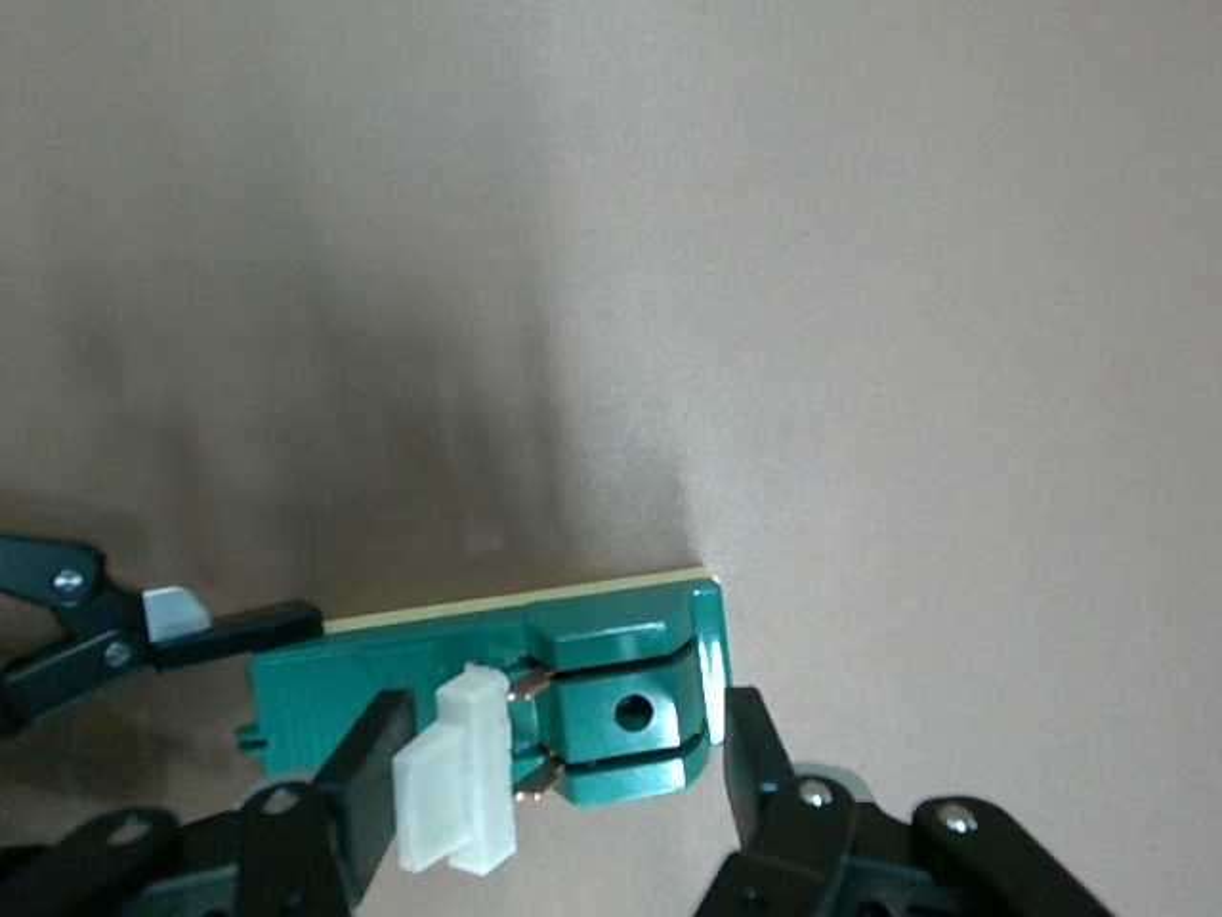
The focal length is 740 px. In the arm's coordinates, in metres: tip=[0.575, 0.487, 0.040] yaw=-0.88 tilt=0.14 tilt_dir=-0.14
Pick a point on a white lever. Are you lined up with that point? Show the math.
White lever: pixel (461, 793)
Where the gripper would land: (566, 723)
Offset right in the image ≈ -0.020 m
Offset up in the image ≈ -0.001 m
Image right, in the arm's axes = (cos(yaw), sin(yaw)) = (cos(-0.88), sin(-0.88)) = (0.637, -0.771)
Image up, in the arm's axes = (-sin(yaw), cos(yaw)) = (0.771, 0.637)
Move = offset right * image right + offset up * image up = -0.020 * (0.637, -0.771) + (-0.001) * (0.771, 0.637) = (-0.014, 0.015) m
Goal = tip + move = (0.575, 0.487) + (-0.014, 0.015) = (0.561, 0.502) m
Length of the move = sqrt((-0.014)^2 + 0.015^2) = 0.021 m
Lined up (within 0.02 m)? 0.021 >= 0.02, so no
